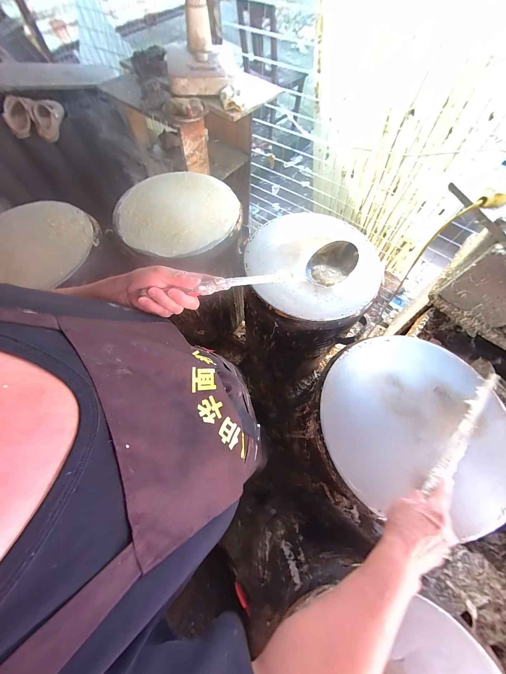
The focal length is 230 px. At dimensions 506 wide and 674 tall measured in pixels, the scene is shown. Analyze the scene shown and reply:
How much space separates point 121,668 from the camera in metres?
0.132

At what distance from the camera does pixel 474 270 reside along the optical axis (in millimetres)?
594

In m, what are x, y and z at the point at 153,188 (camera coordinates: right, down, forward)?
(-0.322, -0.481, 0.736)

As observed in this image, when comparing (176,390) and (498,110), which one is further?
(498,110)

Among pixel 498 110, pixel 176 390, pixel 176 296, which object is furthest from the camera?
pixel 498 110

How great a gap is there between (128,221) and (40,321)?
59.8 cm

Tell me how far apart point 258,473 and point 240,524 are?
7.99 inches

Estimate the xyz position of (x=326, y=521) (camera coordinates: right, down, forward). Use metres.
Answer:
(0.188, 0.473, 0.584)

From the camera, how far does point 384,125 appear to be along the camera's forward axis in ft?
3.372

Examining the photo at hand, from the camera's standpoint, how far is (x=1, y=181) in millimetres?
894

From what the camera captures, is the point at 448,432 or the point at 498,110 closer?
the point at 448,432

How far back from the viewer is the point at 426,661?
1.077 ft

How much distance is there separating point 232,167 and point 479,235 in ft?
3.445

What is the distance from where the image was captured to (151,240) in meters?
0.654

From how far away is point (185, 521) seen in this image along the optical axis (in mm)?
203

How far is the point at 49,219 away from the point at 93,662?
0.928m

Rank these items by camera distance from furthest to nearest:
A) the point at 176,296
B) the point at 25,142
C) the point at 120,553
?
the point at 25,142
the point at 176,296
the point at 120,553

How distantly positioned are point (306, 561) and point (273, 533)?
0.771ft

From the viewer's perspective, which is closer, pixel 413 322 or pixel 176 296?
pixel 176 296

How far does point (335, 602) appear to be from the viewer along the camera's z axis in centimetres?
25.6

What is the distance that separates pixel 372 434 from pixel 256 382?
79.8 cm

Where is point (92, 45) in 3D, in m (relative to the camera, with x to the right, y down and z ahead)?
(-0.874, -1.595, 1.243)

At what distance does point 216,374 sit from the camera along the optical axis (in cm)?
29.6
